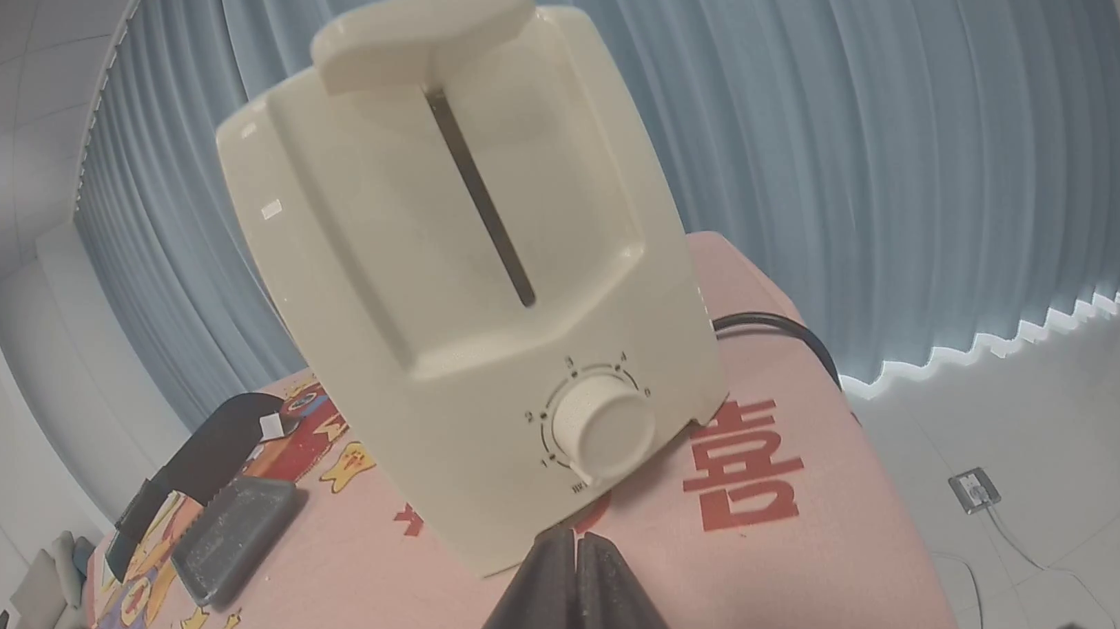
Does the dial seen at (603, 429) surpass 2 inches in width? Yes or no?
no

distance from camera to the dial seen at (603, 429)? Round it.
Roughly 4 inches from the viewpoint.

